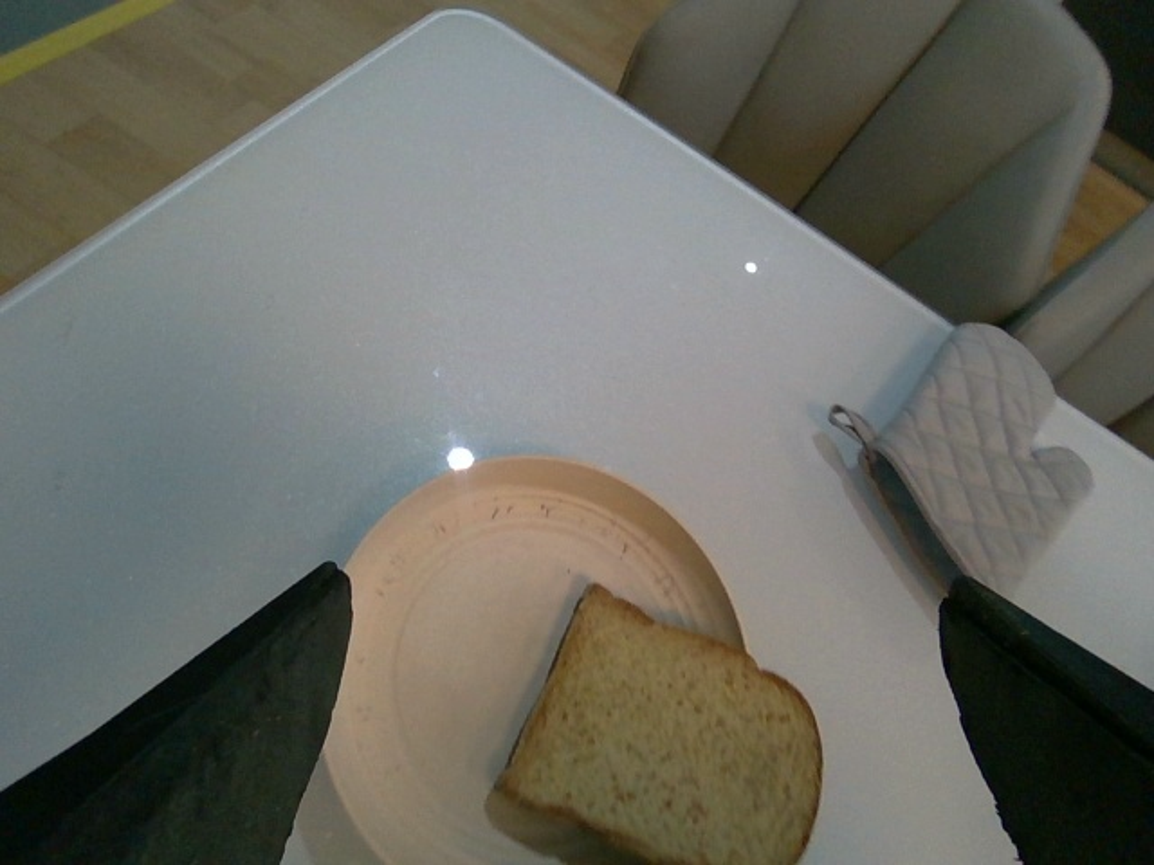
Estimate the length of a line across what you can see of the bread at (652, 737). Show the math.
Physical size ≈ 13.5 cm
Endpoints: (544, 688), (815, 812)
Size in the image = √((815 - 544)² + (812 - 688)²) = 298 px
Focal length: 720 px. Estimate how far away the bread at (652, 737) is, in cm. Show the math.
Distance from the camera = focal length × physical size / size in the image = 720 × 13.5 / 298 = 32.6 cm
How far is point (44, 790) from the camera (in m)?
0.061
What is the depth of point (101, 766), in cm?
6.3
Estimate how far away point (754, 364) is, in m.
0.541
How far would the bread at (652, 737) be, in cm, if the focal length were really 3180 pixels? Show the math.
Distance from the camera = focal length × physical size / size in the image = 3180 × 13.5 / 298 = 144.1 cm
